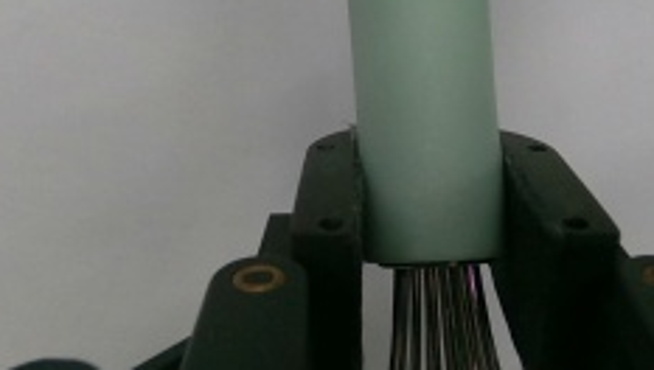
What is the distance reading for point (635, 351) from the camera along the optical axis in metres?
0.06

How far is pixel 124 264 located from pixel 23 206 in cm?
2.7

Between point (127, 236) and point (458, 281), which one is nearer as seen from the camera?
point (458, 281)

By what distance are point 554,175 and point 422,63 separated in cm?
2.5

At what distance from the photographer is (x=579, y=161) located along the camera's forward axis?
15.5cm

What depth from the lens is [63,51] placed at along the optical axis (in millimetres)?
151

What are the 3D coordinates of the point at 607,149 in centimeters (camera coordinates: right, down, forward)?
(7.4, -0.9, 15.6)

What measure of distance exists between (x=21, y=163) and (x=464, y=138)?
10.9 centimetres

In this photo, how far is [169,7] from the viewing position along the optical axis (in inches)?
6.06

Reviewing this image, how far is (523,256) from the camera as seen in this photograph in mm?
84

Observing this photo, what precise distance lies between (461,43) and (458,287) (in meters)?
0.04

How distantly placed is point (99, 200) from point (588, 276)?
0.11 m

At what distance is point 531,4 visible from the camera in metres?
0.16

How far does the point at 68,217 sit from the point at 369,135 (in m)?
0.09

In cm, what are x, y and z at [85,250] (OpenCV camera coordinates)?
(-5.6, 1.5, 14.6)

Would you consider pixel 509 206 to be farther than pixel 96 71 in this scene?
No

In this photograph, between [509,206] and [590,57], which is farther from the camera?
[590,57]

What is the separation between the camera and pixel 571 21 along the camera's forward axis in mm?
160

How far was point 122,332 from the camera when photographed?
0.14 m

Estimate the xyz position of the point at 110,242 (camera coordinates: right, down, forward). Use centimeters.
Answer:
(-5.0, 1.3, 14.6)

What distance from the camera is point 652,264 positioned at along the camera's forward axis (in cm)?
7.1
